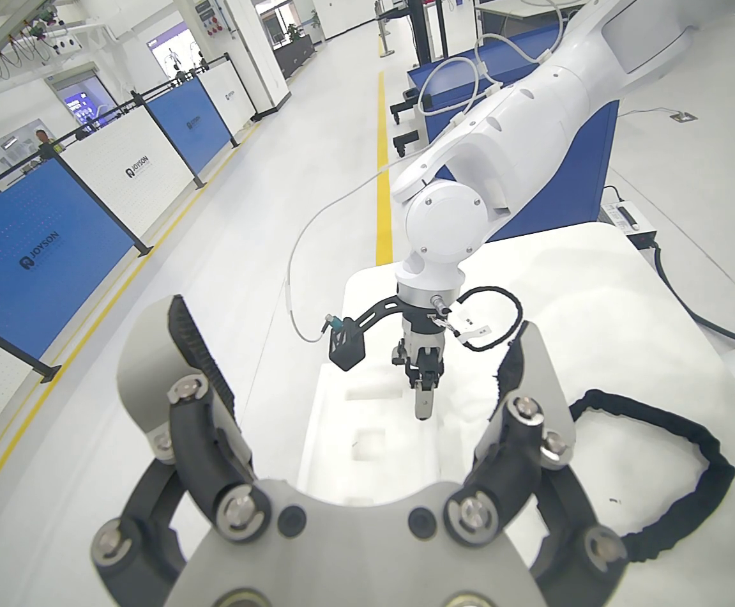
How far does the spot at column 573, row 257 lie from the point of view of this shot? Somewhere near 60.3 cm.
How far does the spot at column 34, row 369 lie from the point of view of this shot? Somewhere near 217.3 cm.
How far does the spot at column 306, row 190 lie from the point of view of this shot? Somewhere near 273.8 cm.
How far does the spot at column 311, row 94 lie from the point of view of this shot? Somewhere near 552.7 cm.
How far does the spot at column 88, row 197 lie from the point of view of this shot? Somewhere near 255.9 cm.
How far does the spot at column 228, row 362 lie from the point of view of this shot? Somewhere near 156.4 cm.
